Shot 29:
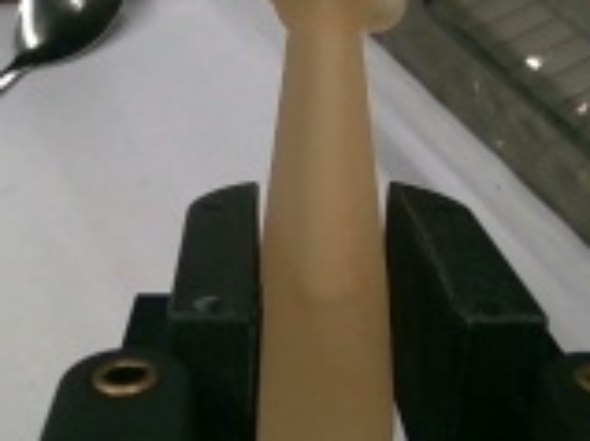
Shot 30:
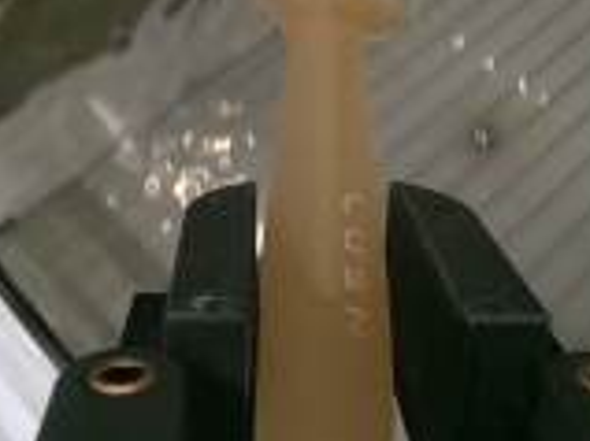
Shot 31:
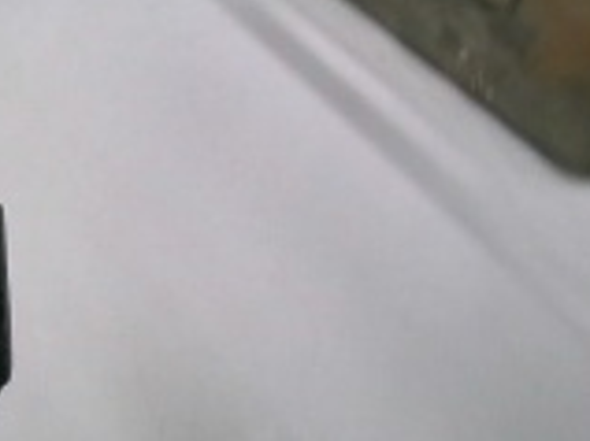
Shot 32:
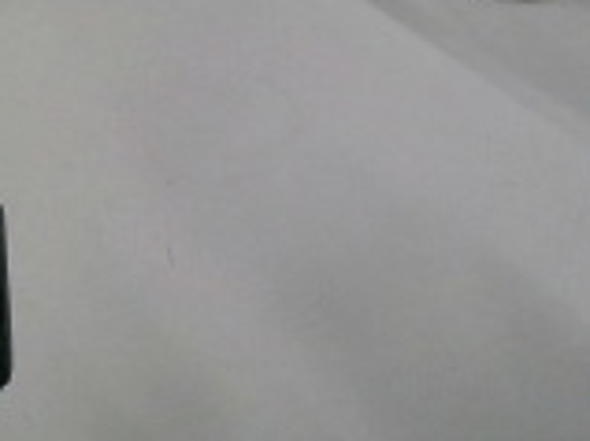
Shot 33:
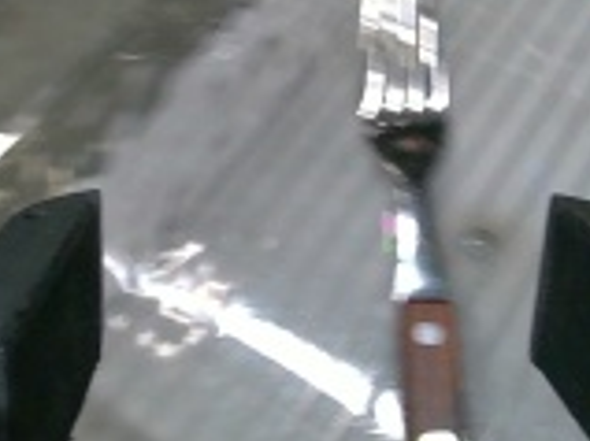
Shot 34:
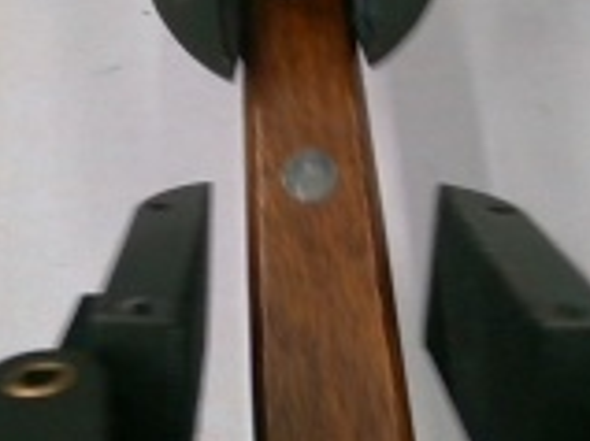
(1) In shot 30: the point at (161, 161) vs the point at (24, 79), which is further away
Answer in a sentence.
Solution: Comparing the point at (24, 79) and the point at (161, 161), the more distant object is the point at (161, 161).
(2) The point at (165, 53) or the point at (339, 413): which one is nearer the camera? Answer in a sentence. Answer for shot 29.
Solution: Of the two, the point at (165, 53) and the point at (339, 413), the one nearest the camera is the point at (339, 413).
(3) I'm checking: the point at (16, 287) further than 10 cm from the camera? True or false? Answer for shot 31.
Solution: True
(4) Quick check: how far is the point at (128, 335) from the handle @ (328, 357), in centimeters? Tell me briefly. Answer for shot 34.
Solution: Straight-line distance, the point at (128, 335) to the handle @ (328, 357): 2.0 cm.
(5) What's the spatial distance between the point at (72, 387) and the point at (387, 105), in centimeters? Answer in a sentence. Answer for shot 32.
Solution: In the real scene, the point at (72, 387) and the point at (387, 105) are separated by 10.3 cm, point to point.
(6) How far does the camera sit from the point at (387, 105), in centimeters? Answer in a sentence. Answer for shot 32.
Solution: Relative to the camera, the point at (387, 105) sits at a depth of 20.4 cm.
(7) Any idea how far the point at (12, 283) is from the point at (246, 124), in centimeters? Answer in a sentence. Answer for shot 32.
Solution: Between the point at (12, 283) and the point at (246, 124), the distance is 6.8 cm.
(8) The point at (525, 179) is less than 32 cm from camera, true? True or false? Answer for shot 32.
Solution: True
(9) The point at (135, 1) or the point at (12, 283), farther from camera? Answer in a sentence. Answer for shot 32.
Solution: Between the point at (135, 1) and the point at (12, 283), the greater distance from the camera belongs to the point at (135, 1).
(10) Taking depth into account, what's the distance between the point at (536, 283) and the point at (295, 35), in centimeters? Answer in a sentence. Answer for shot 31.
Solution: The vector from the point at (536, 283) to the point at (295, 35) has a length of 10.0 cm.
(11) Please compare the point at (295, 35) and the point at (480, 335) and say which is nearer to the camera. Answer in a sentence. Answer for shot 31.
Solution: Checking the point at (295, 35) against the point at (480, 335), the one with less depth is the point at (480, 335).
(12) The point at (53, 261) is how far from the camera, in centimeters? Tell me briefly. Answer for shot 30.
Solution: The point at (53, 261) sits 21.8 cm from the camera.
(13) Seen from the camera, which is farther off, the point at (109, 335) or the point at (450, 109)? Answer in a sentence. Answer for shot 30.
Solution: Between the point at (109, 335) and the point at (450, 109), the one lying at greater depth is the point at (450, 109).
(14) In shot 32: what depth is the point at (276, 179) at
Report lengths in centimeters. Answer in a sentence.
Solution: Seen from the camera, the point at (276, 179) lies at a depth of 18.8 cm.
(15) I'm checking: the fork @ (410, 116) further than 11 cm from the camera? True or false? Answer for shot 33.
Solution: True
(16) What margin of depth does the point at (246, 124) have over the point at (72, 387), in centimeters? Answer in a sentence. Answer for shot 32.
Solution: Seen from the camera, the point at (246, 124) lies further off than the point at (72, 387) by about 4.6 cm.
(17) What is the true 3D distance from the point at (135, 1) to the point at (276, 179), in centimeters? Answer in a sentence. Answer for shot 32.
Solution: The distance separating the point at (135, 1) and the point at (276, 179) is roughly 8.3 cm.
